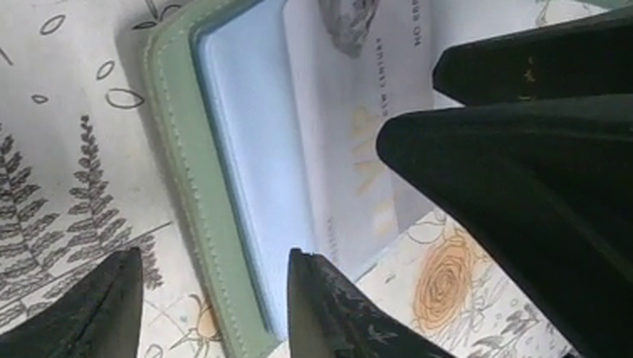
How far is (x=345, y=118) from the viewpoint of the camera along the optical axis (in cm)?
19.7

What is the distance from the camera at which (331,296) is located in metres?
0.114

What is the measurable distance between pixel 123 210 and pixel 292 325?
48 millimetres

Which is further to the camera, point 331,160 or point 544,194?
point 331,160

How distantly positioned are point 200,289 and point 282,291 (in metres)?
0.025

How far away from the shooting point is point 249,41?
0.163 metres

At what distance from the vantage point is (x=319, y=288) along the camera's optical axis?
0.386 ft

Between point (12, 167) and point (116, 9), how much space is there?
39 mm

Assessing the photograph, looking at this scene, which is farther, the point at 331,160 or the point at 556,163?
the point at 331,160

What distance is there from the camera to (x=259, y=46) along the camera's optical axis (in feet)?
0.543

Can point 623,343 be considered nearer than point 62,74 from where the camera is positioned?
No

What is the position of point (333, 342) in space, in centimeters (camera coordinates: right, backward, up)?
(0.2, -9.5, -2.1)

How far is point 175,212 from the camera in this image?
172 millimetres

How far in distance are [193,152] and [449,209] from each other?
66 mm

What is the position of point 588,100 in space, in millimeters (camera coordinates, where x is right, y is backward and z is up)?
(57, -160, 17)

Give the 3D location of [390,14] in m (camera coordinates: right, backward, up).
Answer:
(0.020, -0.203, 0.045)

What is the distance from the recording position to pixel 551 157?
0.162m

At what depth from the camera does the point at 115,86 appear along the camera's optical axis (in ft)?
0.493

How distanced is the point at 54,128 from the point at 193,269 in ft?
0.185

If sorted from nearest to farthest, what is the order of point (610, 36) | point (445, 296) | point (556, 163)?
point (556, 163), point (610, 36), point (445, 296)

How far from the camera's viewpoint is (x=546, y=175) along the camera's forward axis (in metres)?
0.165

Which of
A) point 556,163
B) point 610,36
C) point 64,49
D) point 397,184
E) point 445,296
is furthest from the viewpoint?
point 445,296
